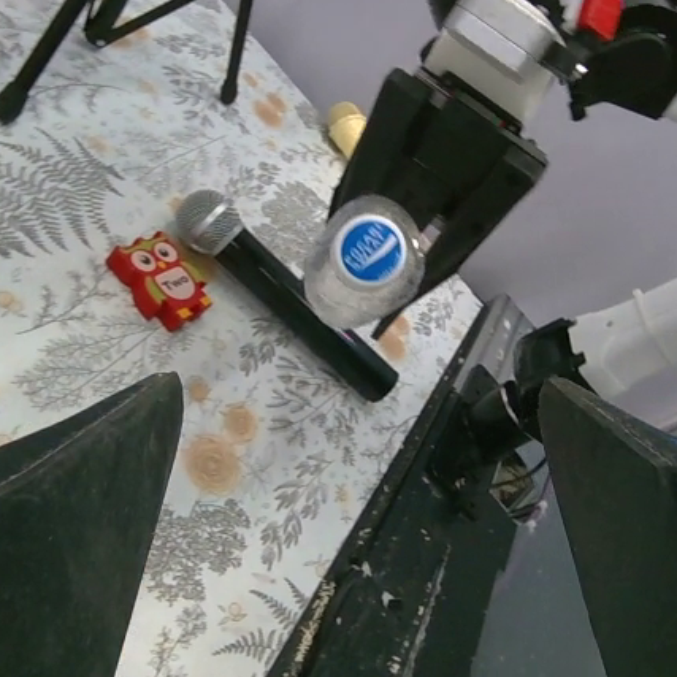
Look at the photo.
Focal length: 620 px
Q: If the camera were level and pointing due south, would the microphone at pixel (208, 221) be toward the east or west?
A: east
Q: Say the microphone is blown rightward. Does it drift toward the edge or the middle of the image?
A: the middle
